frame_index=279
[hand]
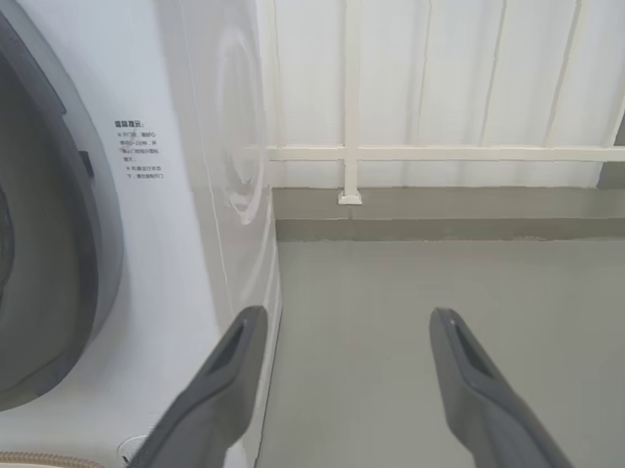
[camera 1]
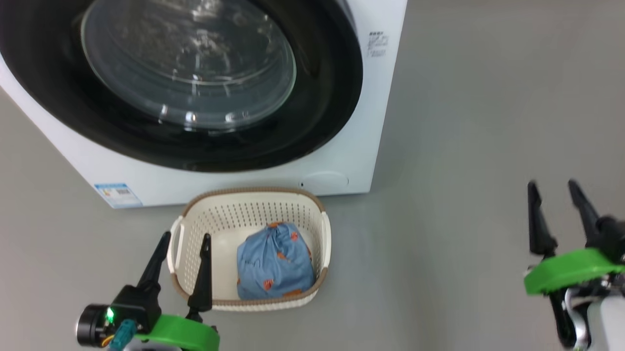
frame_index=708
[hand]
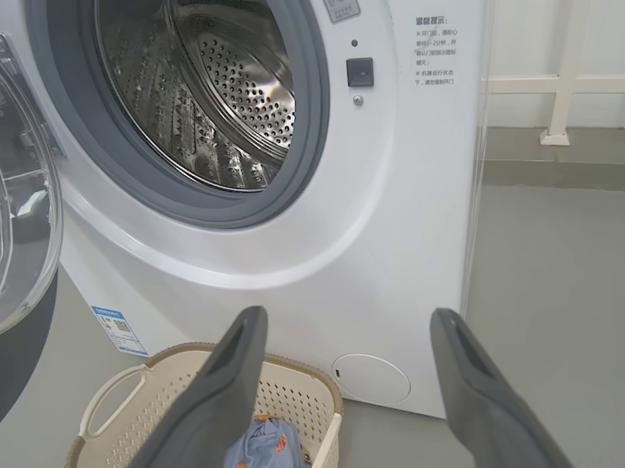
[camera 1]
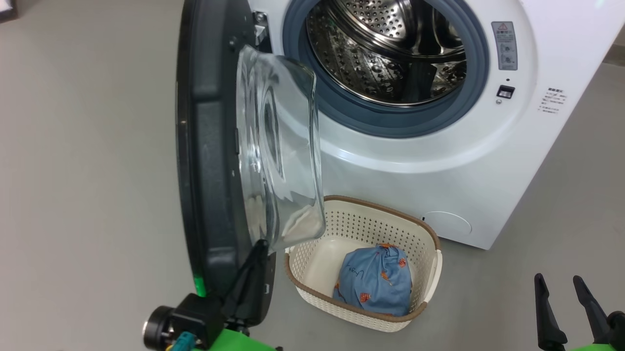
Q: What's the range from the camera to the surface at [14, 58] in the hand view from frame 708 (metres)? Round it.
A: 0.5 m.
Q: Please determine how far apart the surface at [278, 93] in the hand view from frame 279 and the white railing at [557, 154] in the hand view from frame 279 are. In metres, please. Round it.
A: 0.8 m.
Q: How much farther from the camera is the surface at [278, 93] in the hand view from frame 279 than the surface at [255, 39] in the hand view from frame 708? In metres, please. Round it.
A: 0.5 m.
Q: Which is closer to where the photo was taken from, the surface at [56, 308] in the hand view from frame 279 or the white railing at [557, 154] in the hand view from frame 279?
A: The surface at [56, 308] in the hand view from frame 279.
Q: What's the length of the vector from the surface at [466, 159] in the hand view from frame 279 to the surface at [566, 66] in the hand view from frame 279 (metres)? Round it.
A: 0.3 m.
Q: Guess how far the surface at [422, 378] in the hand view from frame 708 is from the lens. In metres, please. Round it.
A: 0.5 m.
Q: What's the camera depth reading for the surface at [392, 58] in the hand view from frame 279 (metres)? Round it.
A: 1.2 m.
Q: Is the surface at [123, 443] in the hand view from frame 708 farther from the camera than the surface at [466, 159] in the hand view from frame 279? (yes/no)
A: No.
